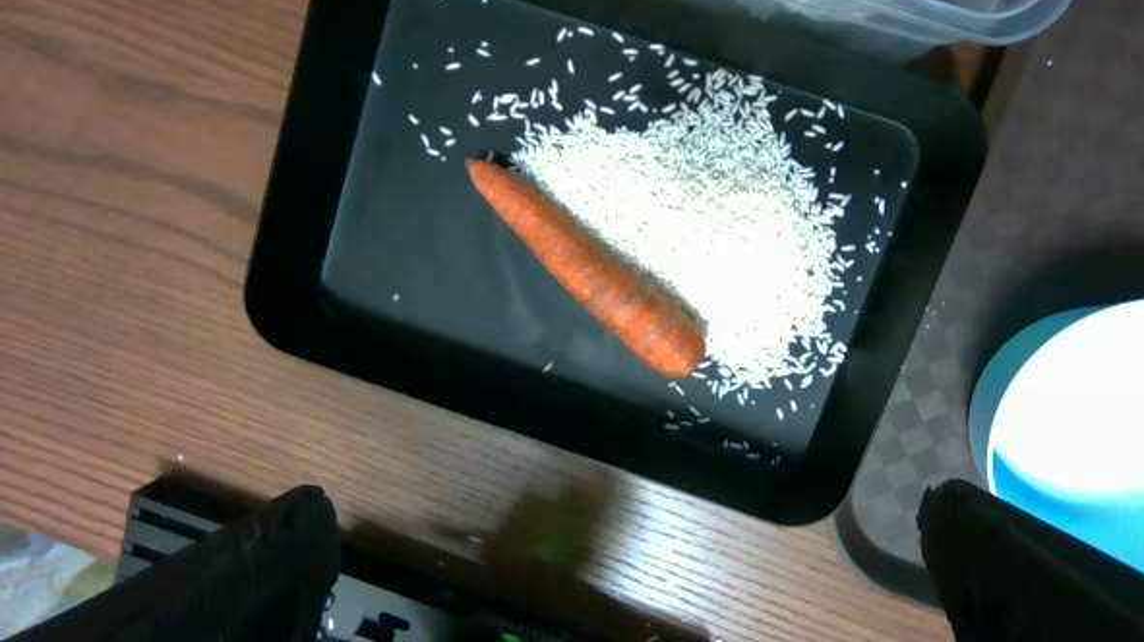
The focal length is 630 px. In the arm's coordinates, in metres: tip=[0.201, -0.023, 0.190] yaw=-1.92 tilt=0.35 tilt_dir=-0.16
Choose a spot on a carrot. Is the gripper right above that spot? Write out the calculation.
Carrot: pixel (630, 304)
Spot straight below the gripper: (649, 328)
Error right in the image ≈ -0.008 m
Error up in the image ≈ 0.010 m
Image right, in the arm's axes = (cos(yaw), sin(yaw)) = (cos(-1.92), sin(-1.92)) = (-0.342, -0.940)
Image up, in the arm's axes = (-sin(yaw), cos(yaw)) = (0.940, -0.342)
Move = error right × image right + error up × image up = -0.008 × (-0.342, -0.940) + 0.010 × (0.940, -0.342) = (0.012, 0.004) m
New position = tip + move = (0.201, -0.023) + (0.012, 0.004) = (0.213, -0.019) m
Length of the move = √(0.012² + 0.004²) = 0.013 m
Lined up (within 0.02 m)? 0.013 < 0.02, so yes
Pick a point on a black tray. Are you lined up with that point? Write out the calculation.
Black tray: pixel (422, 343)
Spot straight below the gripper: (649, 328)
Error right in the image ≈ -0.110 m
Error up in the image ≈ -0.014 m
Image right, in the arm's axes = (cos(yaw), sin(yaw)) = (cos(-1.92), sin(-1.92)) = (-0.342, -0.940)
Image up, in the arm's axes = (-sin(yaw), cos(yaw)) = (0.940, -0.342)
Move = error right × image right + error up × image up = -0.110 × (-0.342, -0.940) + (-0.014) × (0.940, -0.342) = (0.024, 0.108) m
New position = tip + move = (0.201, -0.023) + (0.024, 0.108) = (0.225, 0.085) m
Length of the move = √(0.024² + 0.108²) = 0.111 m
Lined up (within 0.02 m)? 0.111 ≥ 0.02, so no
